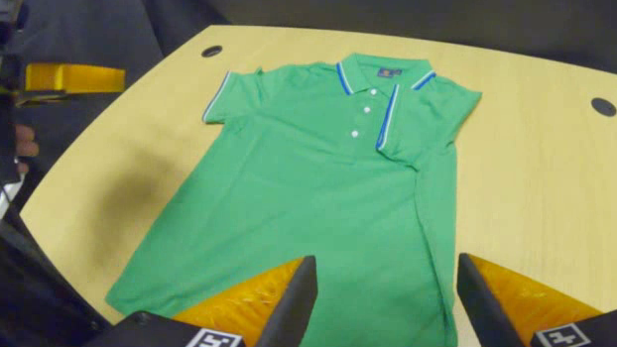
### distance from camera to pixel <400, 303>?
27.8cm

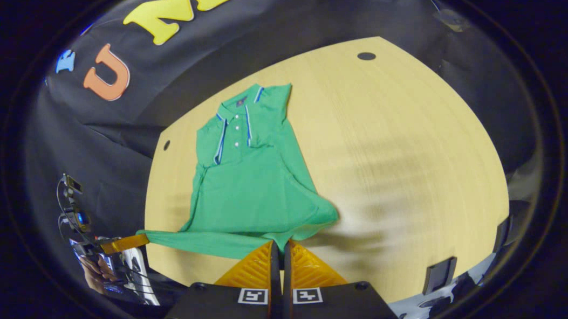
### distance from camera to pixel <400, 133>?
25.3cm

